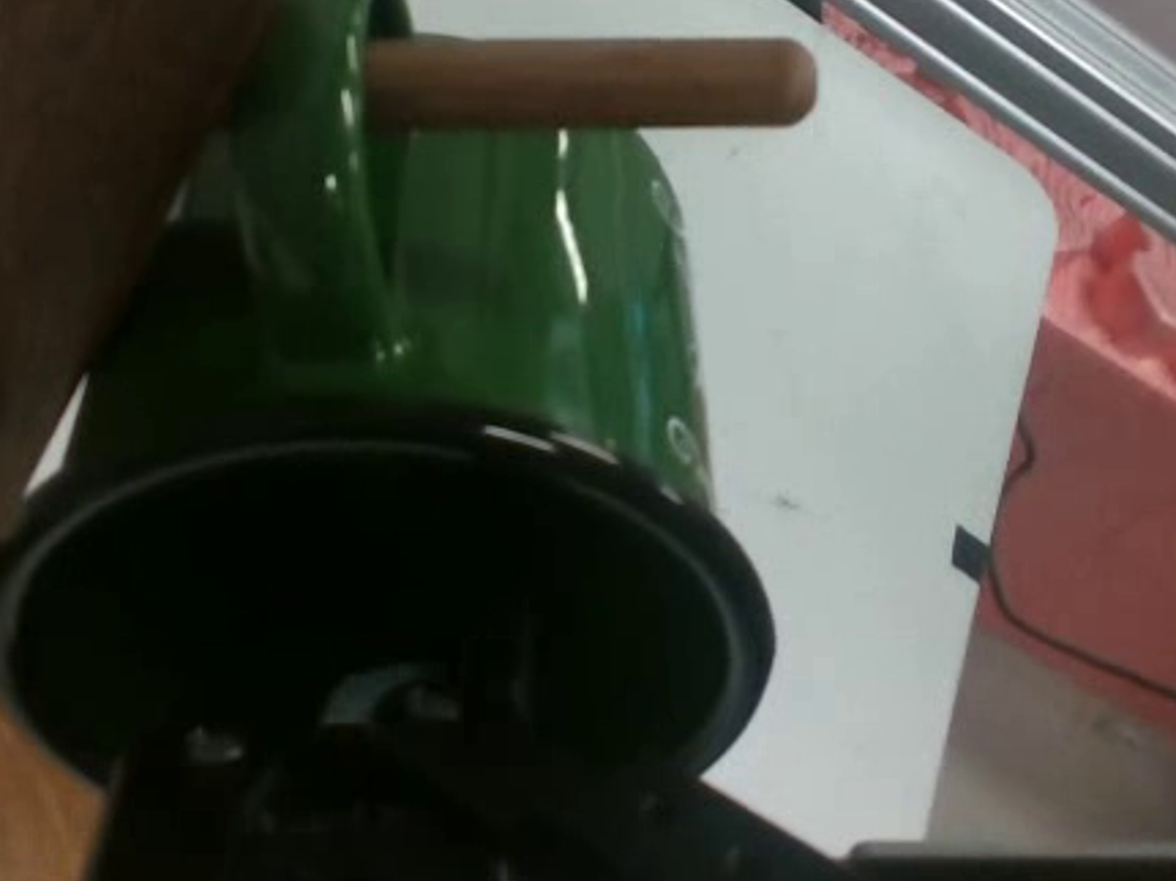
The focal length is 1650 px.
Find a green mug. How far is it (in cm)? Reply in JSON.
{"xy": [388, 437], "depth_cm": 16.8}
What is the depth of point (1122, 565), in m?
1.27
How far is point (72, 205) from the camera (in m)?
0.17
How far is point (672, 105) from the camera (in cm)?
15.4
